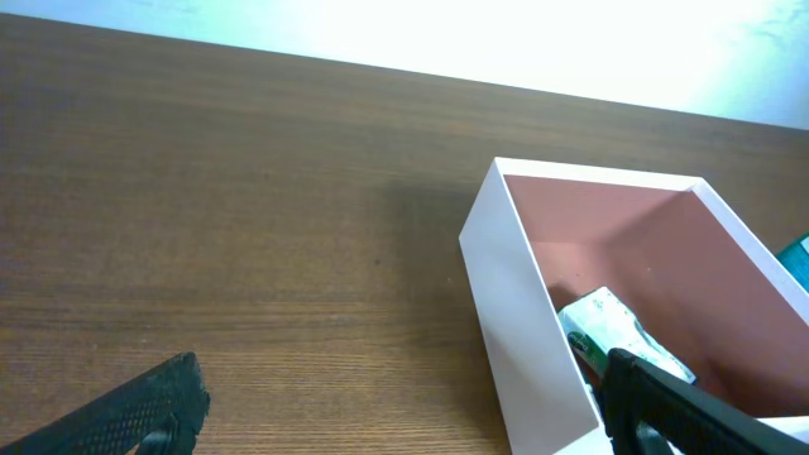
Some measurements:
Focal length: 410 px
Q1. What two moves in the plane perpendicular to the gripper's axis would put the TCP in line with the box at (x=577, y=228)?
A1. right by 156 mm, down by 92 mm

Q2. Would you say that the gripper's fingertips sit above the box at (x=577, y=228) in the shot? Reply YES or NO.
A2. NO

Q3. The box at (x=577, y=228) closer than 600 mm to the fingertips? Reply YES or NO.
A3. YES

